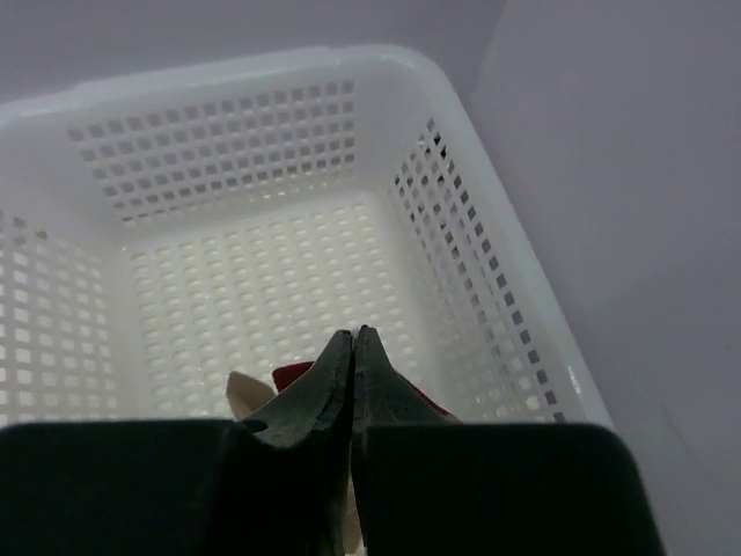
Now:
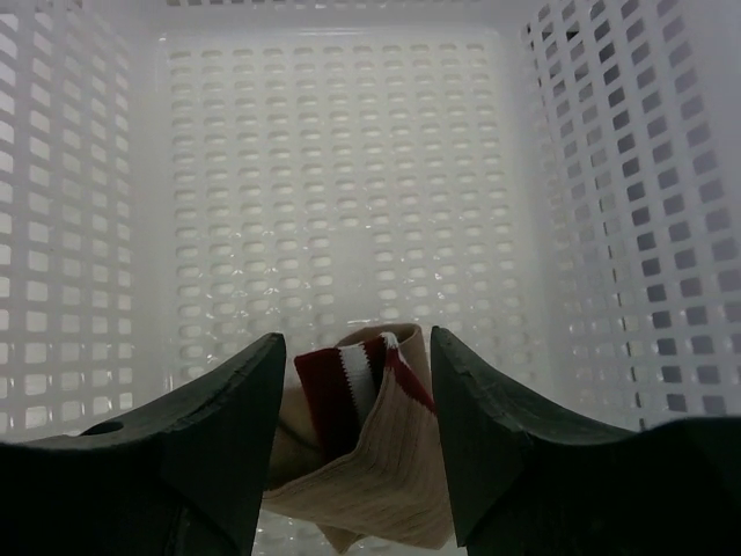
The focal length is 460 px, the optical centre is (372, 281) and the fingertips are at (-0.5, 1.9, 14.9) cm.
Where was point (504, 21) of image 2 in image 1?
[375, 184]
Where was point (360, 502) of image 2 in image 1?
out of view
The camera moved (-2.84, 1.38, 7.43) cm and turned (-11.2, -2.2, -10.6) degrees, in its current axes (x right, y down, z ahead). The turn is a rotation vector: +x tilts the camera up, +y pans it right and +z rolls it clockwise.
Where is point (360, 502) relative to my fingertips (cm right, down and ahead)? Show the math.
Match in image 1: out of view, so can't triangulate
Depth ≈ 16.1 cm
Right of the camera = (x - centre x) * depth / focal length = (360 - 372) * 16.1 / 460 = -0.4 cm
Down from the camera = (y - centre y) * depth / focal length = (502 - 281) * 16.1 / 460 = 7.7 cm
From the fingertips = (right, down, depth) - fingertips = (-0.4, 7.7, 16.1) - (-0.5, 1.9, 14.9) = (0.1, 5.8, 1.2) cm
Between the fingers? no
